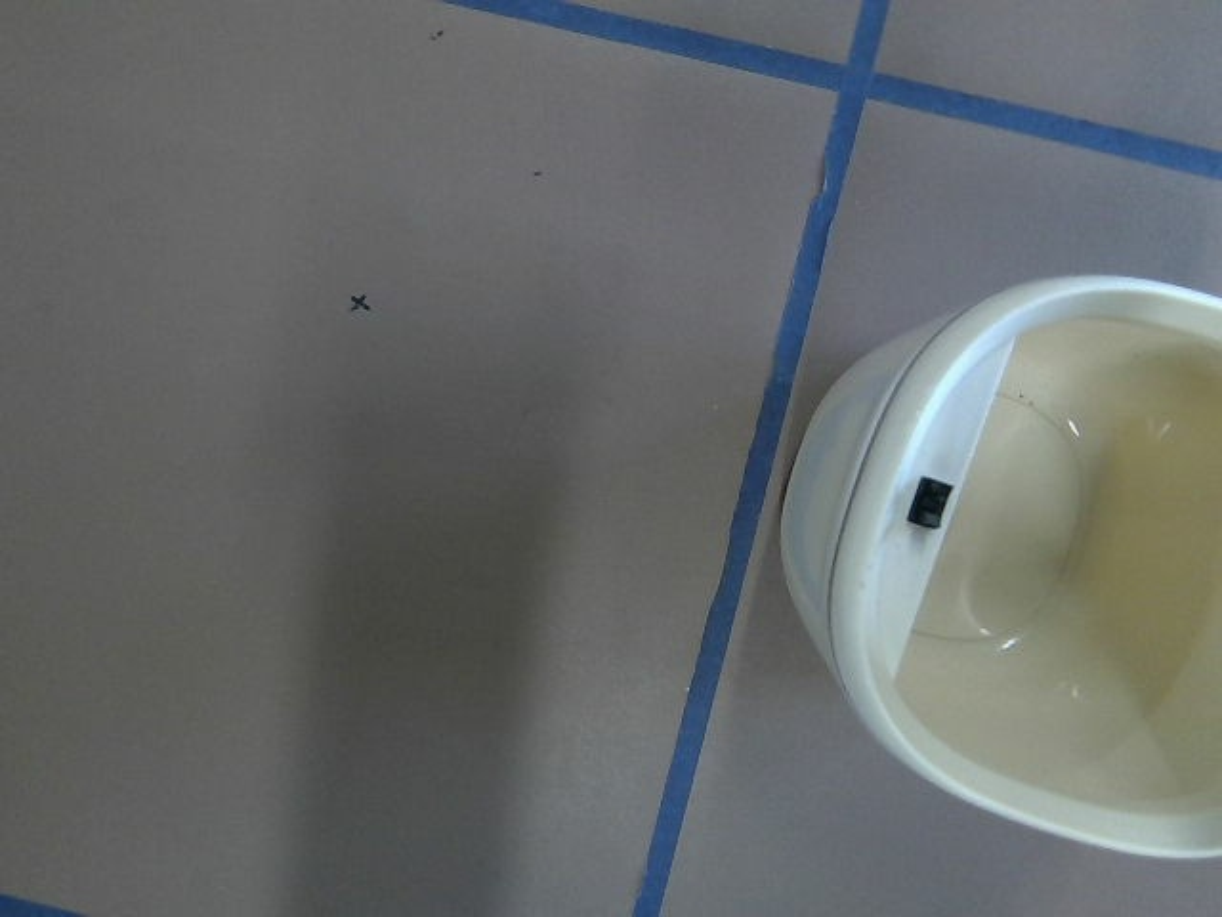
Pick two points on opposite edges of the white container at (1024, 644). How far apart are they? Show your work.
Actual span ≈ 12.6 cm
Opposite edges: (1001, 295), (1001, 814)
Span in the image = 814 - 295 = 519 px
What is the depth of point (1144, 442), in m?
0.299
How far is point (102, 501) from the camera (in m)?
0.355
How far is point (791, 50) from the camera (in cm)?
33.6
